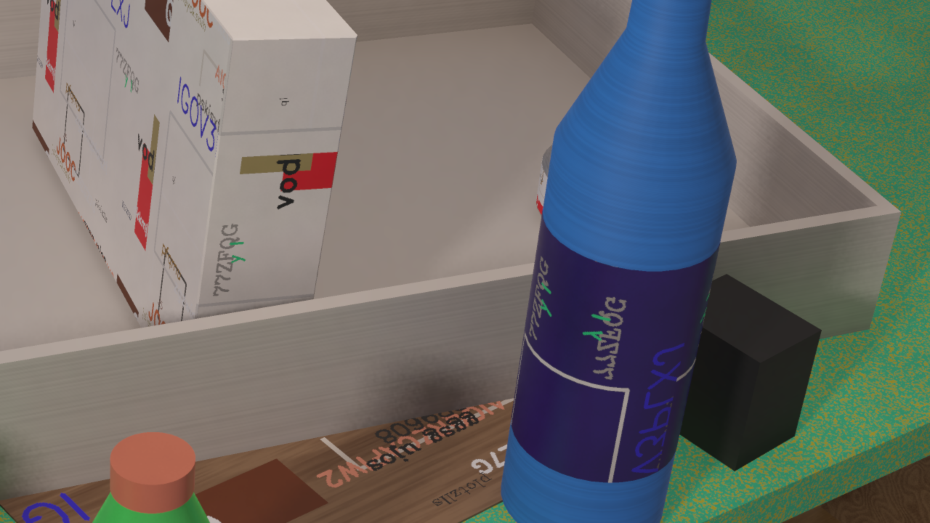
Input: How far back from the lens is the box seen at (x=197, y=143)? (in cm) Tell me briefly.
Output: 83.0 centimeters, roughly.
Input: What's the camera depth reading for the block seen at (x=747, y=375)? (in cm) Tell me briefly.
Output: Around 86.6 centimeters.
Input: please estimate depth for the surface at (x=532, y=259)
(in cm) Answer in a sentence.
Output: It's about 103.0 centimeters away.
Input: Which is nearer to us in this shot, the surface at (x=476, y=261) or the surface at (x=280, y=226)? Tell me briefly.
Output: The surface at (x=280, y=226), by the look of it.
Input: Work out how far the surface at (x=537, y=45) is from the camera's viewpoint. (in cm) Answer in a sentence.
Output: The camera is 126.8 centimeters from the surface at (x=537, y=45).
Input: Is the surface at (x=338, y=189) nearer to the point the photo was taken from than the surface at (x=368, y=19)?
Output: Yes
Input: What distance separates the surface at (x=641, y=59) from the camera? (in cm) Tell me briefly.
Output: Somewhere near 72.4 centimeters.
